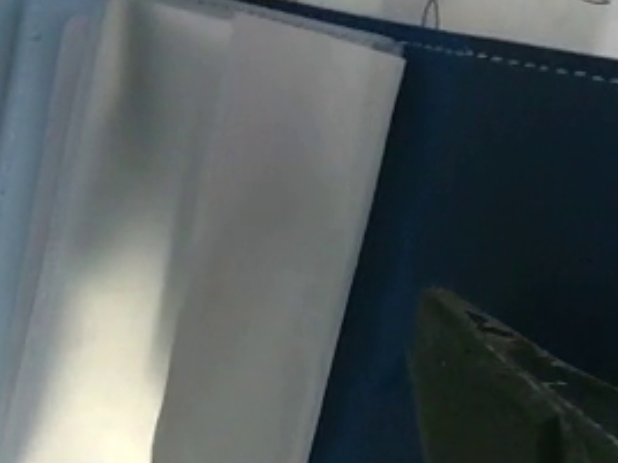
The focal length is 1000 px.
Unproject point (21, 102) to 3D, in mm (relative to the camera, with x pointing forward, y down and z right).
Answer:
(164, -22, -49)

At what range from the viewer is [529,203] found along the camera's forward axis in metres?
0.150

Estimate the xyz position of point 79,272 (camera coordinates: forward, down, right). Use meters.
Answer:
(0.166, 0.007, -0.039)

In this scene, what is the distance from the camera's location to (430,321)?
5.59 inches

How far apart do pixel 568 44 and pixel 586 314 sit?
6.5cm

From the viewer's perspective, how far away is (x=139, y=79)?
154 mm

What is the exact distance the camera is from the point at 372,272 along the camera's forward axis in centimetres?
17.7

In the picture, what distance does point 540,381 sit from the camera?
0.109m

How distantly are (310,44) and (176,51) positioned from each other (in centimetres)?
2.1

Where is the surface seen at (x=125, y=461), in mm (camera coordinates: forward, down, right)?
(179, 42, -33)

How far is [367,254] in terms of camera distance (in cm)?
17.9

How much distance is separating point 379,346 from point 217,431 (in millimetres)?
34

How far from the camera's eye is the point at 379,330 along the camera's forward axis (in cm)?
17.7

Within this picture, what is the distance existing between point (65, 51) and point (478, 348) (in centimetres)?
8.4

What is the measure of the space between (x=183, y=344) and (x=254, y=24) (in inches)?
1.89

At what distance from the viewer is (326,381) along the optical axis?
183mm

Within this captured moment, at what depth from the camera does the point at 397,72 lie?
0.170 metres
